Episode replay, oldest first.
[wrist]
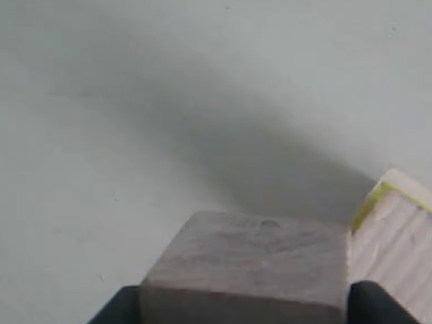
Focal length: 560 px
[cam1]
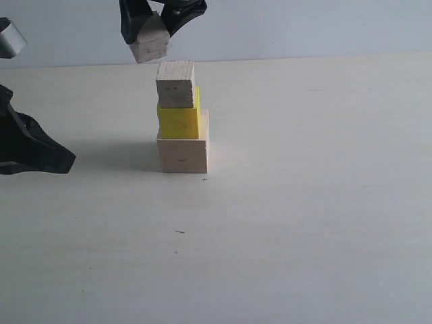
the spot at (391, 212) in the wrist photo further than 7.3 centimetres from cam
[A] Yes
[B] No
A
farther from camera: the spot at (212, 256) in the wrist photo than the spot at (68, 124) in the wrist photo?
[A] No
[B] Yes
A
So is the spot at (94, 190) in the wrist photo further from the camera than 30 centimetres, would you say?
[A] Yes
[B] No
A
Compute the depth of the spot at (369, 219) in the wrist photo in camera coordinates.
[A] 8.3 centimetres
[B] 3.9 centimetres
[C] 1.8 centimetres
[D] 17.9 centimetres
D
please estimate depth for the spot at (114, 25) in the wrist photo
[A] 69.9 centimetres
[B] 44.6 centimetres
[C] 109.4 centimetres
B
